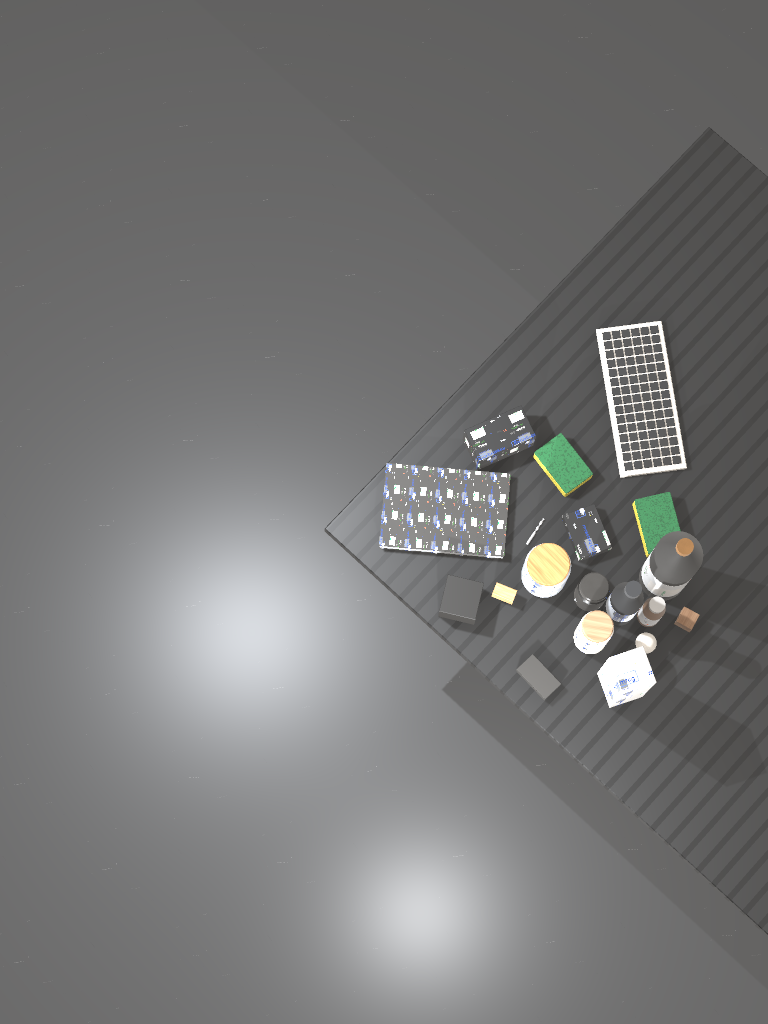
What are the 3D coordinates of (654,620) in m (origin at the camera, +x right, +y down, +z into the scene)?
(0.508, 0.204, 3.890)

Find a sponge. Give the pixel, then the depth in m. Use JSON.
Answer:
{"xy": [563, 464], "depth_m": 4.000}

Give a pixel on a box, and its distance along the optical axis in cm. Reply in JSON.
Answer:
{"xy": [626, 676], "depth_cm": 373.4}

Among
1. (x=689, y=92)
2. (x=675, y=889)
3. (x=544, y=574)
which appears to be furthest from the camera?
(x=689, y=92)

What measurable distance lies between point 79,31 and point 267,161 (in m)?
0.588

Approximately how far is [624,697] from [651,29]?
209.3cm

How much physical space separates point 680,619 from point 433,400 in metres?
1.241

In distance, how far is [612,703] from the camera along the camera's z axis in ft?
12.734

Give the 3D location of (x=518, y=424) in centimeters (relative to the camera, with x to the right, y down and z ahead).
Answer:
(25.8, -16.8, 397.3)

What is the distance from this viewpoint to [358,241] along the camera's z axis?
5.080 metres

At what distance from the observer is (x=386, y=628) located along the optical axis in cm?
487.6

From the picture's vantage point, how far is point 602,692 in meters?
3.940

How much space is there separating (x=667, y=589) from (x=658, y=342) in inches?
20.54

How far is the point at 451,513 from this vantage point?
3.989 meters

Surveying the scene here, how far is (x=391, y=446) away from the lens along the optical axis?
4970 millimetres

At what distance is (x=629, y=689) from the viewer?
372.9 cm

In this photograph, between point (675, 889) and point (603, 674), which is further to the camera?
point (675, 889)

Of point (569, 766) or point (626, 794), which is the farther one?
point (569, 766)

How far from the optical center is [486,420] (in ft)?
13.041
